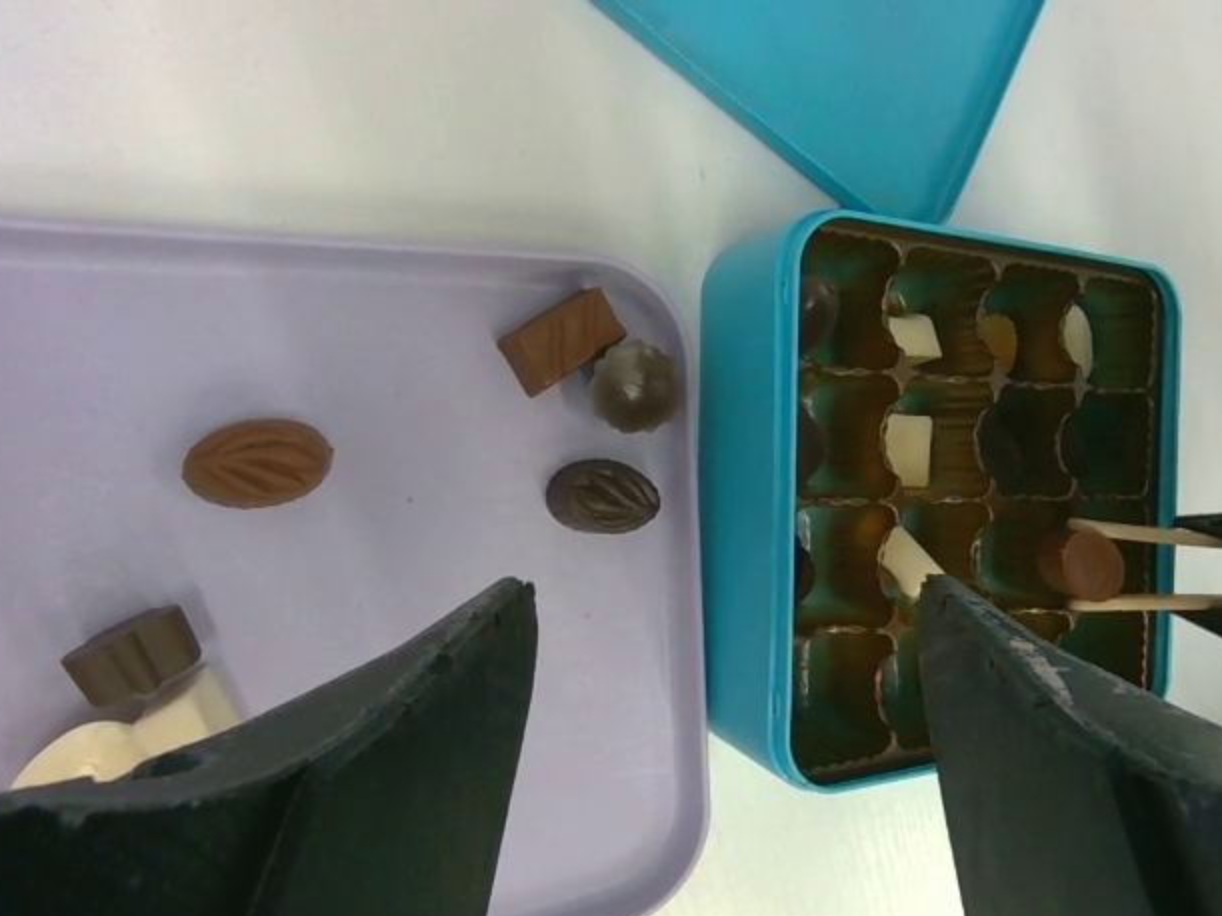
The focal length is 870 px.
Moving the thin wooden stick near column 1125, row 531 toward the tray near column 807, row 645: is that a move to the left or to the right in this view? left
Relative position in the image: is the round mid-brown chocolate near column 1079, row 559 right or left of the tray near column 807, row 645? right
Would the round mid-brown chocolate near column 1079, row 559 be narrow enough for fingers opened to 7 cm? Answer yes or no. Yes
